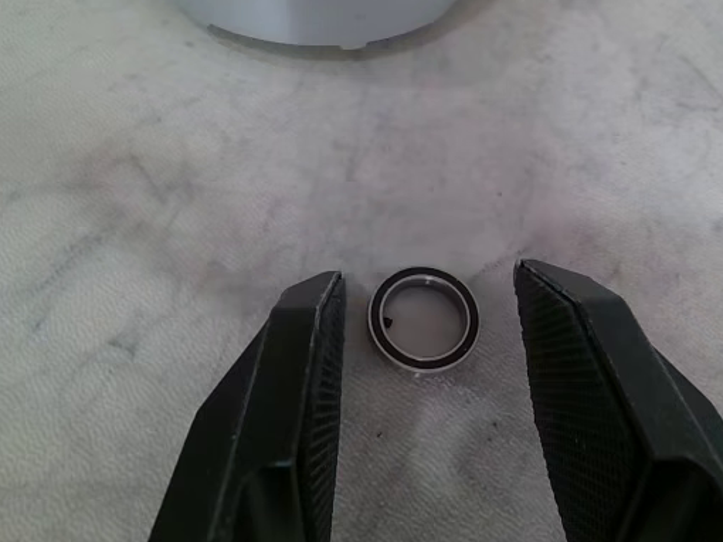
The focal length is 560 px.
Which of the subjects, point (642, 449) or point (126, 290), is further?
point (126, 290)

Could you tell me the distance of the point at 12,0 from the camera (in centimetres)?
14.0

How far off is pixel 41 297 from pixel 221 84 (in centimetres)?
6.0

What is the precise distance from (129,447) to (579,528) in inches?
2.79

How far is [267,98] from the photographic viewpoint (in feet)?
0.417

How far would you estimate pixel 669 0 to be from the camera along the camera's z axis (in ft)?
0.462

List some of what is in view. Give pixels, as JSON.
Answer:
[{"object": "small bearing ring", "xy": [424, 318]}]

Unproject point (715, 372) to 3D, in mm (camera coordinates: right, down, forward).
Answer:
(64, 18, 99)

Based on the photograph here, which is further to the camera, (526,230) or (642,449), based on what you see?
(526,230)

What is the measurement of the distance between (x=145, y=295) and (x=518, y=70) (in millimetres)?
97

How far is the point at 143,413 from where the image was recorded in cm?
9.8

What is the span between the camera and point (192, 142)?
12.2cm

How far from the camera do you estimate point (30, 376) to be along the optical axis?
0.332 ft

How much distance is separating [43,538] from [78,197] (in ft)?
0.207

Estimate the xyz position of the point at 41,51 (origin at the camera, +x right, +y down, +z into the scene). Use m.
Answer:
(-0.076, -0.052, 0.133)

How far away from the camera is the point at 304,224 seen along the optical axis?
11.4 centimetres

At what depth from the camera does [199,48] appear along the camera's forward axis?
5.23 inches

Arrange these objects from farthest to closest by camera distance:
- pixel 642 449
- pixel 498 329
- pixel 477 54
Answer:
1. pixel 477 54
2. pixel 498 329
3. pixel 642 449
